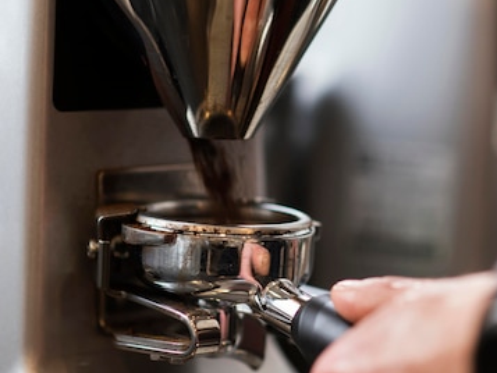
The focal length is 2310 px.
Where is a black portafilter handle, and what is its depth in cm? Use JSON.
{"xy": [302, 319], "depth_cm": 89.7}
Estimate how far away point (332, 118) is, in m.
1.263
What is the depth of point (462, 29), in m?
1.235
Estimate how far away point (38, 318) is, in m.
0.982
